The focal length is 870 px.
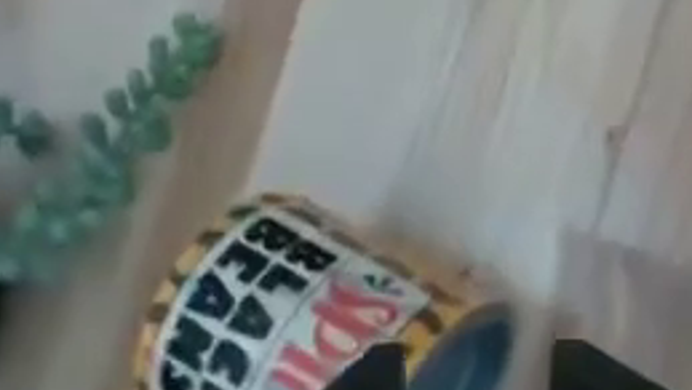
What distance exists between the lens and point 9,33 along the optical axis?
0.305 m

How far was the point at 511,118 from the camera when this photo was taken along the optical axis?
0.713 ft

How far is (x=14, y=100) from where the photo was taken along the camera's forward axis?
0.981 feet

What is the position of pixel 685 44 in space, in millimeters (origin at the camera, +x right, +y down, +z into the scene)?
(80, -35, 200)

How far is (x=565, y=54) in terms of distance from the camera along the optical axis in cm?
21.3

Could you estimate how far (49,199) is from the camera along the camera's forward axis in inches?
10.06

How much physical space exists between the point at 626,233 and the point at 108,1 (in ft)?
0.591

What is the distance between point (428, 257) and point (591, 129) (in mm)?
52

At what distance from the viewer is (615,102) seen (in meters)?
0.206

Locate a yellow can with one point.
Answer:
(279, 340)

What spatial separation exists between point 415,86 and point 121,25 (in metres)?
0.106

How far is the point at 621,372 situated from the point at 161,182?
0.194 metres

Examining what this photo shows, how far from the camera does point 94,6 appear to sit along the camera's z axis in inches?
11.33

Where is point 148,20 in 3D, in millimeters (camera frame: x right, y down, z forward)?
(-61, -54, 276)

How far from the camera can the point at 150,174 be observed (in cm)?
26.7
